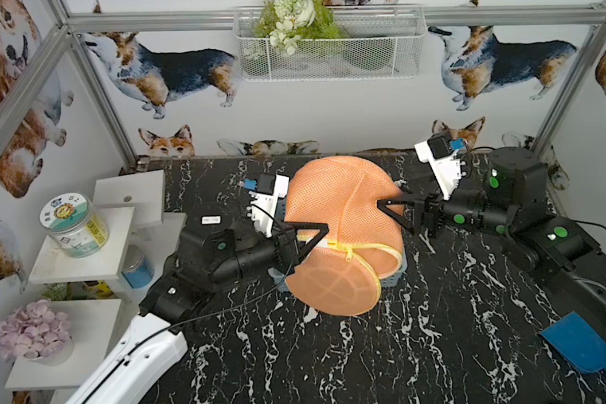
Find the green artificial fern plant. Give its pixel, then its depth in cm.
(295, 12), 80.3 cm
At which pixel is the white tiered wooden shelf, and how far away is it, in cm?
(81, 317), 79.0 cm
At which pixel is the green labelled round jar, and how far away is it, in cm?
(78, 228), 70.8 cm
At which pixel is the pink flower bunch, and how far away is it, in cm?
(34, 330), 64.3 cm
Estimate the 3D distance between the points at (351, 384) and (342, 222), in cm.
36.7
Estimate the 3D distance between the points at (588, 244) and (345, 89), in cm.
73.2
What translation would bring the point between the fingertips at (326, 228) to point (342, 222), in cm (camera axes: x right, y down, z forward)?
2.5, -0.8, 0.1
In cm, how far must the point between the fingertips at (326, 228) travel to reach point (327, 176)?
8.7
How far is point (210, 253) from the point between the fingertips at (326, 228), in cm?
20.6
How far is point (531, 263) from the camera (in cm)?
51.8
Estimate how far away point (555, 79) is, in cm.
109.9
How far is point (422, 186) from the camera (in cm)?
117.0
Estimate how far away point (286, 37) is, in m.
0.820
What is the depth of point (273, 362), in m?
0.870
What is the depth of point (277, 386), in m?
0.842
